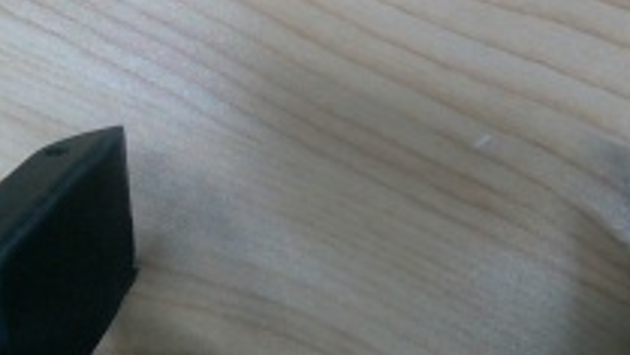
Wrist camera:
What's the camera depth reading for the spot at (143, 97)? 11.6 centimetres
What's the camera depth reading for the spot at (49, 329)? 6.9 centimetres
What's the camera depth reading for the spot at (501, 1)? 12.4 centimetres
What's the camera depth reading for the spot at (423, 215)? 10.6 centimetres
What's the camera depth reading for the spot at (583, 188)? 10.7 centimetres
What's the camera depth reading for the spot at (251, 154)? 11.1 centimetres
